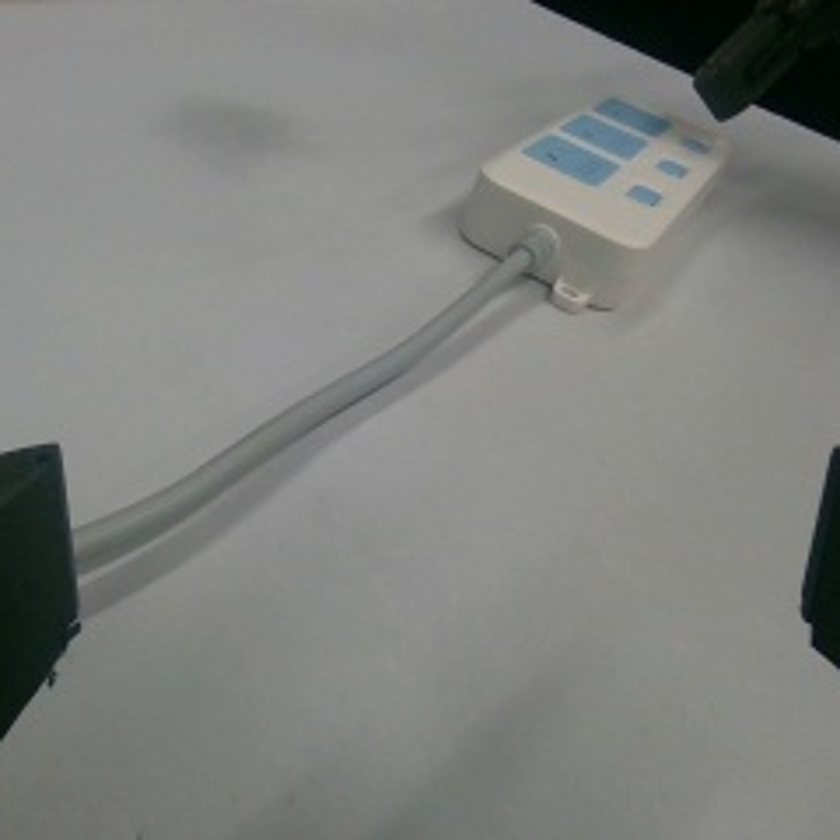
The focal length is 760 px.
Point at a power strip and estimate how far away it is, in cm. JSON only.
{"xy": [607, 176], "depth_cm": 30.8}
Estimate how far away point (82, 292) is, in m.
0.234
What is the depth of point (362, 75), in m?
0.410
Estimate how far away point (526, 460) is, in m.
0.221
